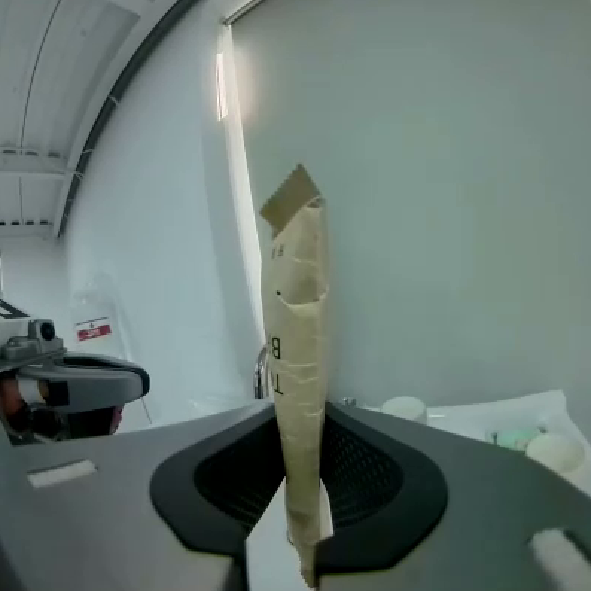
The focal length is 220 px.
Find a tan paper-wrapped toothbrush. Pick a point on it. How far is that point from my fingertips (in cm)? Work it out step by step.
Where the fingertips would meet: at (295, 403), depth ≈ 10.7 cm
Tan paper-wrapped toothbrush: at (294, 322), depth ≈ 7.4 cm
Forward = object depth - fingertip depth = 7.4 - 10.7 = -3.3 cm
Right of the fingertips ≈ 0.2 cm
Down from the fingertips ≈ -4.5 cm
Straight-line distance = sqrt(forward^2 + right^2 + down^2) = sqrt((-3.3)^2 + 0.2^2 + (-4.5)^2) = 5.6 cm
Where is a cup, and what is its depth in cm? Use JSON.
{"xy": [399, 407], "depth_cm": 35.8}
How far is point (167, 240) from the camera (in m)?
0.701
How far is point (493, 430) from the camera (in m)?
0.305
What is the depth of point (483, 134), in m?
0.387
